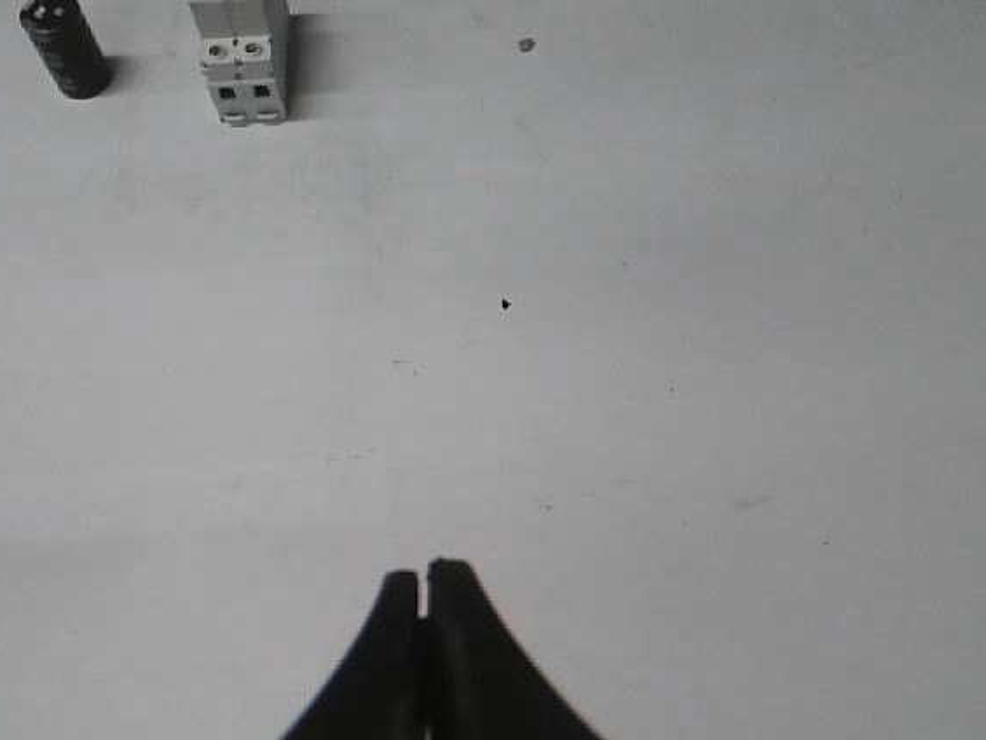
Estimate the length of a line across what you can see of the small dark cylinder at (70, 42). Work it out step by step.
True size: about 2.7 cm
Opposite edges: (42, 57), (91, 33)
Apparent size = sqrt((91 - 42)^2 + (57 - 33)^2) = 55 px
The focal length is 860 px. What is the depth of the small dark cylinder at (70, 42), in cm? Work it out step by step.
Depth = focal length * true size / apparent size = 860 * 2.7 / 55 = 42.2 cm
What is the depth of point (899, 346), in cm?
38.5
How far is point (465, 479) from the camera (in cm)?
36.7
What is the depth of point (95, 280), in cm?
42.0
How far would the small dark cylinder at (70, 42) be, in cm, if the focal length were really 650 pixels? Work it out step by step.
Depth = focal length * true size / apparent size = 650 * 2.7 / 55 = 31.9 cm
